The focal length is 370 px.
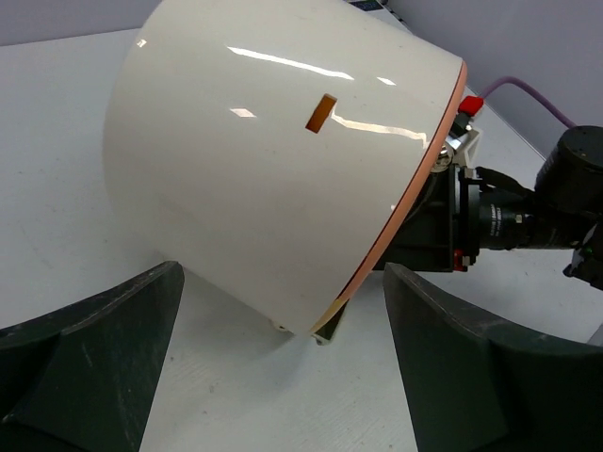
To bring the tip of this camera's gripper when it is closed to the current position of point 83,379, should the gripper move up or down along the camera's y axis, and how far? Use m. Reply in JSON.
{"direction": "down", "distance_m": 0.017}

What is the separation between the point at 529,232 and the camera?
0.322 meters

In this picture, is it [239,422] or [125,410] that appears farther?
[239,422]

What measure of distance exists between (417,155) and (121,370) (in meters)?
0.156

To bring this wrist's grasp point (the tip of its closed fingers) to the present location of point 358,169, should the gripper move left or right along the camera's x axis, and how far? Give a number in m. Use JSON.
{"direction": "right", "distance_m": 0.037}

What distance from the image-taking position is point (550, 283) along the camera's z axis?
49.4 cm

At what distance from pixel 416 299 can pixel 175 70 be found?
163mm

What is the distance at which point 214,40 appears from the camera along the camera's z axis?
192mm

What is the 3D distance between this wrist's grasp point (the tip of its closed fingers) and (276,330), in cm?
24.0

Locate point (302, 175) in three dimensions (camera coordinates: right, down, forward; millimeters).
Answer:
(4, -27, 184)

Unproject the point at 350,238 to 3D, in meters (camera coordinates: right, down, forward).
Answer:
(0.028, 0.005, 0.186)

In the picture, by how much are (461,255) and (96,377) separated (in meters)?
0.318

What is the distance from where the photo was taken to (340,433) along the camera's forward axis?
0.339 m

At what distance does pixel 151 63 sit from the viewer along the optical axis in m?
0.191

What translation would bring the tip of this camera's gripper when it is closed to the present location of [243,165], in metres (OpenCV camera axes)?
(-0.021, -0.050, 0.039)

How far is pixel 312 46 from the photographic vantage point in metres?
0.198

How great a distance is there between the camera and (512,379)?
0.203ft

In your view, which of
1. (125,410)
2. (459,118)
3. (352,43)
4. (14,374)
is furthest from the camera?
(459,118)

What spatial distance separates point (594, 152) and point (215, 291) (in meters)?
0.347

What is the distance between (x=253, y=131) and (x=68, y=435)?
5.72 inches

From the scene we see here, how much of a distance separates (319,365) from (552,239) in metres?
0.242

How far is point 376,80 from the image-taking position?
195 mm

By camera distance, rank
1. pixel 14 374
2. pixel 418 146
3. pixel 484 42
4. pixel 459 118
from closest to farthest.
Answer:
1. pixel 14 374
2. pixel 418 146
3. pixel 459 118
4. pixel 484 42

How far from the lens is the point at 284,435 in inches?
12.87

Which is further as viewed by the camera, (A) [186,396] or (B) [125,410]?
(A) [186,396]

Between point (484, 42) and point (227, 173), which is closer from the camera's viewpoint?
point (227, 173)

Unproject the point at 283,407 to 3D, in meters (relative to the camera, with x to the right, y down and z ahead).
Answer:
(-0.010, 0.163, 0.338)
